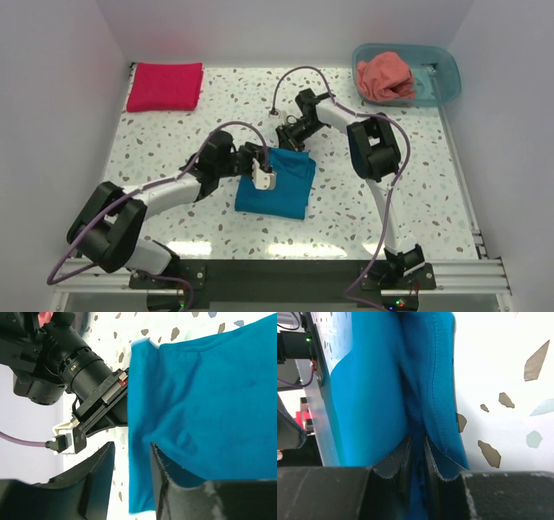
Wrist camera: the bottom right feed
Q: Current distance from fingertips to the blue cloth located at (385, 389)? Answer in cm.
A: Roughly 5.0 centimetres
